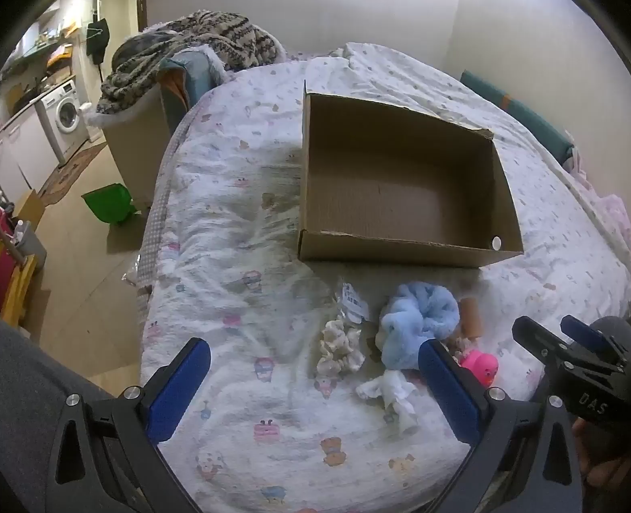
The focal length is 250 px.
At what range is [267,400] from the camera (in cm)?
19.5

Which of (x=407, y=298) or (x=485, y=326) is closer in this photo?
(x=407, y=298)

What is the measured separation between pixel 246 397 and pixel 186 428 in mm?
68

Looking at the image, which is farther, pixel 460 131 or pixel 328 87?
pixel 328 87

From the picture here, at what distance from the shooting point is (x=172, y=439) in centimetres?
15.0

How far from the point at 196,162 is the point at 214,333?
274 mm

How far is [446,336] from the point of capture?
0.212 m

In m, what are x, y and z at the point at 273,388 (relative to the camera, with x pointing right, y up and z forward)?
(-0.039, -0.123, 0.206)

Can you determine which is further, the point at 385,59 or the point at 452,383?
the point at 385,59

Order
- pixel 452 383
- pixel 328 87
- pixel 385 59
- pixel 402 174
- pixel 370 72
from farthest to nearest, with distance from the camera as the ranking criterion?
pixel 385 59 > pixel 370 72 > pixel 328 87 > pixel 402 174 > pixel 452 383

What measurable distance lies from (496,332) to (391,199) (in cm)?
23.8

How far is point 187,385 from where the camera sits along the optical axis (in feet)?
0.259

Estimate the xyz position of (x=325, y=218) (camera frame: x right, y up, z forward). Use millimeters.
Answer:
(13, 50, 323)

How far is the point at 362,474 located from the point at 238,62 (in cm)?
96.0

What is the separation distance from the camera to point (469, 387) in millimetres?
64

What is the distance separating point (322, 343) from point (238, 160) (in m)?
0.326

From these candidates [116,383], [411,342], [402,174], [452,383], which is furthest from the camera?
[116,383]

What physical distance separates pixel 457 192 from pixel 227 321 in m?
0.397

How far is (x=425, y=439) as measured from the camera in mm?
165

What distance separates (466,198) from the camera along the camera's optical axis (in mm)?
359

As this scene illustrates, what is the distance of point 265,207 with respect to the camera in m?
0.338

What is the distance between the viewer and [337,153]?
13.90 inches

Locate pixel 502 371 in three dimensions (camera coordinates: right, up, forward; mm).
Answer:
(220, -132, 206)
